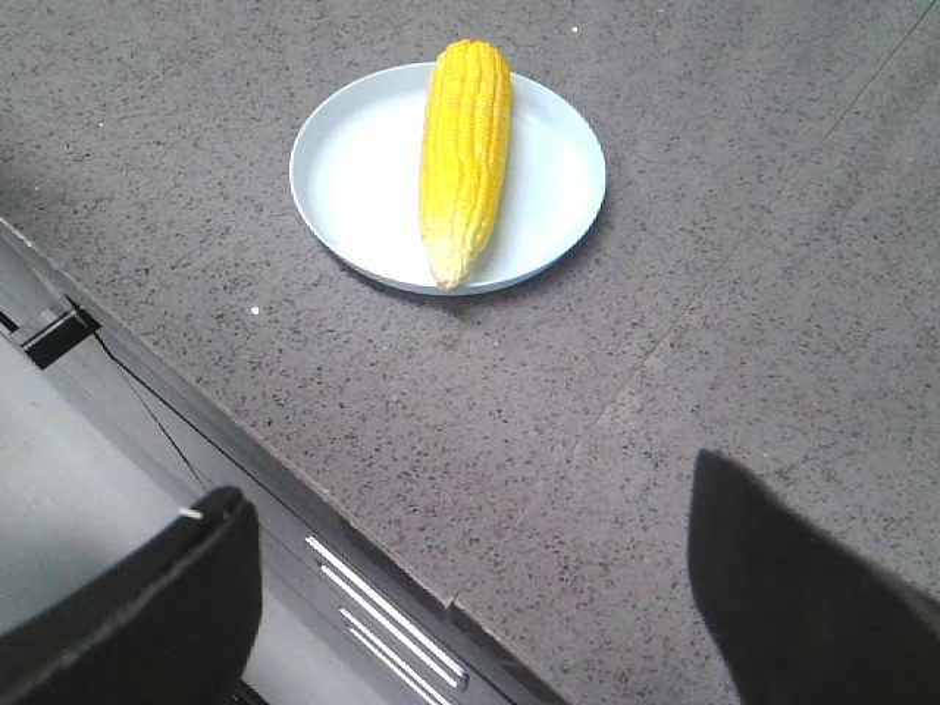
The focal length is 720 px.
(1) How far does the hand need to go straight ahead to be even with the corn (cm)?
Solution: 29.8 cm
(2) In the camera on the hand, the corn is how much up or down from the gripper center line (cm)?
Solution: 2.6 cm up
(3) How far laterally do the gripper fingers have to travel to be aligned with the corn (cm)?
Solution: 0.5 cm left
